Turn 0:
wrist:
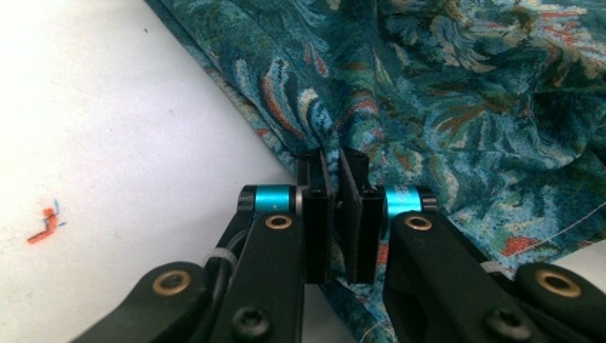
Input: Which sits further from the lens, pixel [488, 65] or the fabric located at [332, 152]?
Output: pixel [488, 65]
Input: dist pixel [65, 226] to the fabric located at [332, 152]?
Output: roughly 3.5 inches
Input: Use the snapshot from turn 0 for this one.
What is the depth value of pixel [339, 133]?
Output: roughly 4.5 inches
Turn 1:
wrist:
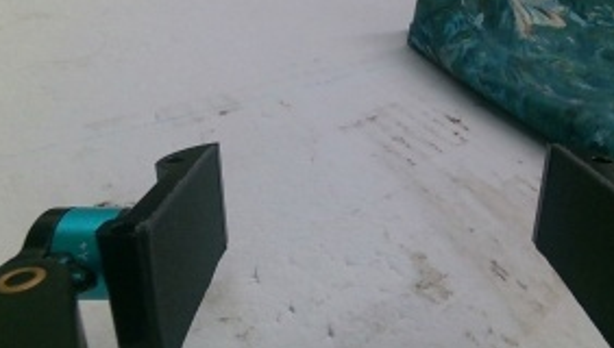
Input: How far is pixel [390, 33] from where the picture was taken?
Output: roughly 13.4 inches
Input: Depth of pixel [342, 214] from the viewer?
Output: roughly 7.4 inches
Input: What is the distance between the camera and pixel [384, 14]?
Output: roughly 14.5 inches
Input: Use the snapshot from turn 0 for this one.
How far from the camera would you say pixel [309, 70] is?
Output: roughly 5.1 inches
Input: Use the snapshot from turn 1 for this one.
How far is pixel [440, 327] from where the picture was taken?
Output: roughly 6.1 inches
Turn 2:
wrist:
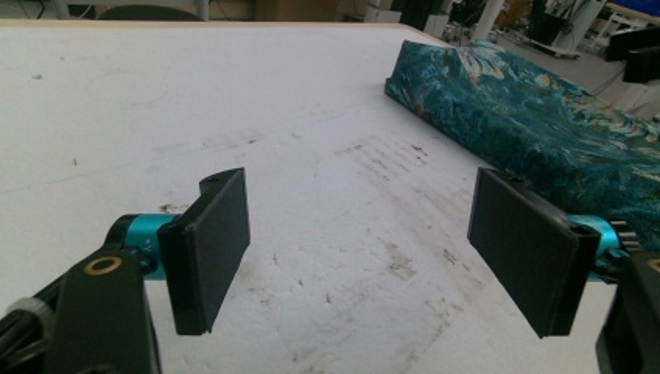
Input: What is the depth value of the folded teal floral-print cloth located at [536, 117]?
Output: roughly 10.7 inches
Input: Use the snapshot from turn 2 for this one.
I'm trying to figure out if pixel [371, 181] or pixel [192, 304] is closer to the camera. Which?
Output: pixel [192, 304]
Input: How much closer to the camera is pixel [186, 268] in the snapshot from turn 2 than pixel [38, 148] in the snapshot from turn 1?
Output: 4.5 inches
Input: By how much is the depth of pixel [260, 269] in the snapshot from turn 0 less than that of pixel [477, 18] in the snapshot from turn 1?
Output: 9.3 inches
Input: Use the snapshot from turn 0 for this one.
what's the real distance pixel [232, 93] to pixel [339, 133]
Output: roughly 1.8 inches
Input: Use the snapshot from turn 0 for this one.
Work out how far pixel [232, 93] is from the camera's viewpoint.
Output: roughly 4.9 inches
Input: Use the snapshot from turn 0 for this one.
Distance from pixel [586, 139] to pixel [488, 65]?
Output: roughly 2.2 inches
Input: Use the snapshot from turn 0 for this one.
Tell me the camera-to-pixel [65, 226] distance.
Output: roughly 3.9 inches
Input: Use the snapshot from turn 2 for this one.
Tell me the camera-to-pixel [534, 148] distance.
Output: roughly 9.5 inches
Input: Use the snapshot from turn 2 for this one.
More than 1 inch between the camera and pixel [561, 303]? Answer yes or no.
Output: yes
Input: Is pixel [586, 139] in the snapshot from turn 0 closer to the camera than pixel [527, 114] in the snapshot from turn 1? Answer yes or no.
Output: yes
